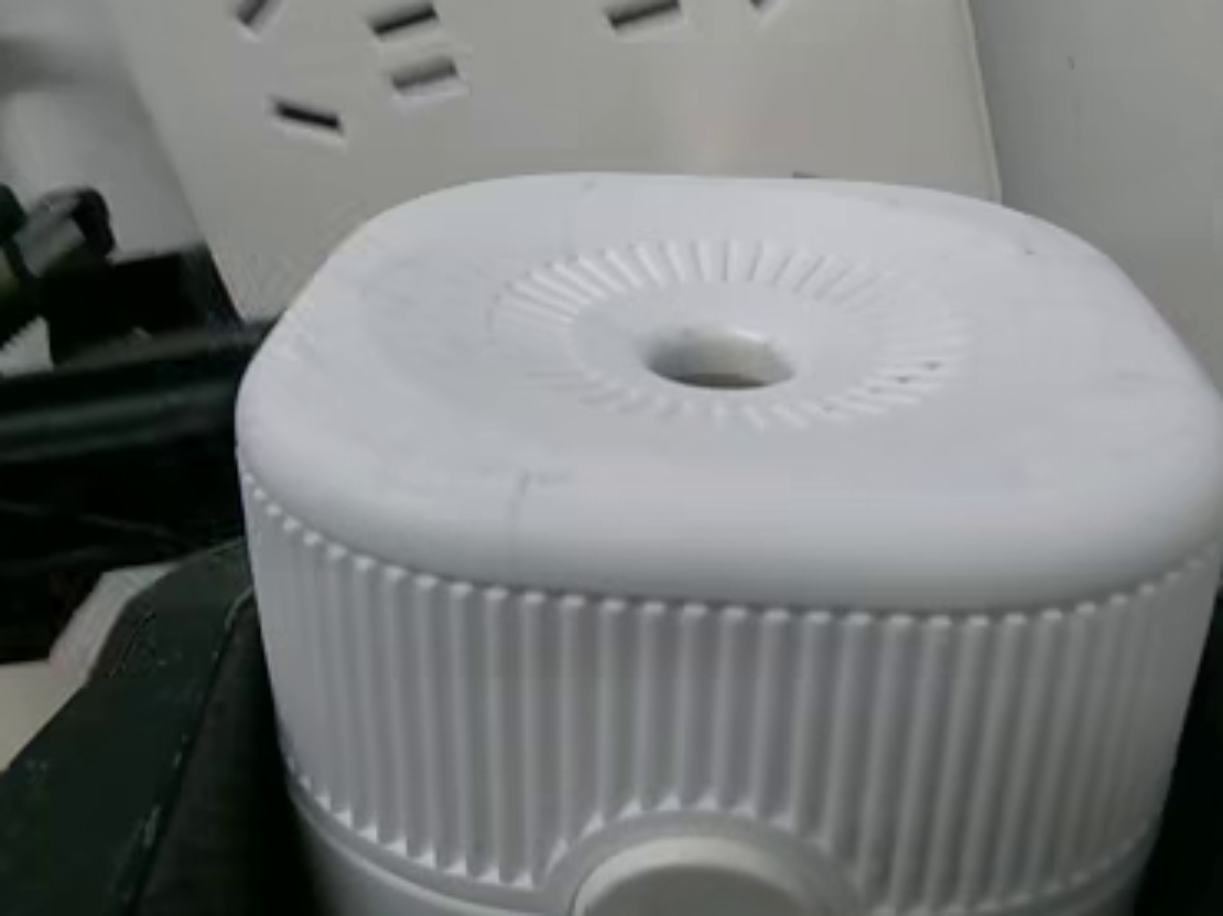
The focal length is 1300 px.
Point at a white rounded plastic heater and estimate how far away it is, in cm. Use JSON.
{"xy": [735, 543], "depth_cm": 6.0}
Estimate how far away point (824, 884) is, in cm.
6.5
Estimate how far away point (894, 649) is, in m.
0.060
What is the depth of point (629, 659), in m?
0.061
